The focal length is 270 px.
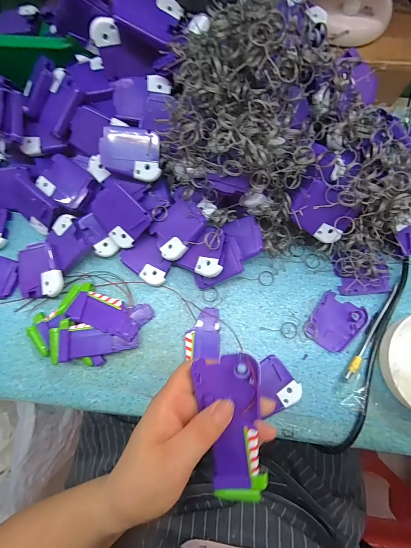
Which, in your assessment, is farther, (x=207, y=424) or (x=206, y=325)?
(x=206, y=325)

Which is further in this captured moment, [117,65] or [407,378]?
[117,65]

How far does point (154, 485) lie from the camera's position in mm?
188

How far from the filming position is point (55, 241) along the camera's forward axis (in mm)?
317

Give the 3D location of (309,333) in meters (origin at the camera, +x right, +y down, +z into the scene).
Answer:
(0.115, 0.066, 0.305)

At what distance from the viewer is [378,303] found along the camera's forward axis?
314 mm

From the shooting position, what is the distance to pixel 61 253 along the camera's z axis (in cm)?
31.4

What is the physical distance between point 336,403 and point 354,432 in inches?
1.18

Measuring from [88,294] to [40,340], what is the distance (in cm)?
7.0

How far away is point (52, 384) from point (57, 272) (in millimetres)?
122

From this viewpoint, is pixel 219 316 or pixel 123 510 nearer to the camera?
pixel 123 510

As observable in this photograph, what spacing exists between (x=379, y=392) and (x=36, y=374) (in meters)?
0.370

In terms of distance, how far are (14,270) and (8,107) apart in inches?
6.95

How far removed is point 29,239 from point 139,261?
14.5cm

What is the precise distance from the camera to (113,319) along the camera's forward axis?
0.300 m

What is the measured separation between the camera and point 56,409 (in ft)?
2.081

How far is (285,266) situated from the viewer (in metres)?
0.327

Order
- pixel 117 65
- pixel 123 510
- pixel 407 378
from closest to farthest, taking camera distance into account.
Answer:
pixel 123 510 < pixel 407 378 < pixel 117 65

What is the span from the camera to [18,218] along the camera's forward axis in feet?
1.127

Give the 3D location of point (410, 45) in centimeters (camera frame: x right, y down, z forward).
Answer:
(24.1, -26.9, 32.2)

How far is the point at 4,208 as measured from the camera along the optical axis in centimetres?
33.6

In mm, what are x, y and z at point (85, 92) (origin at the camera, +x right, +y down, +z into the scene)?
(-134, -203, 306)

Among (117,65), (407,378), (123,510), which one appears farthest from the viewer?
(117,65)
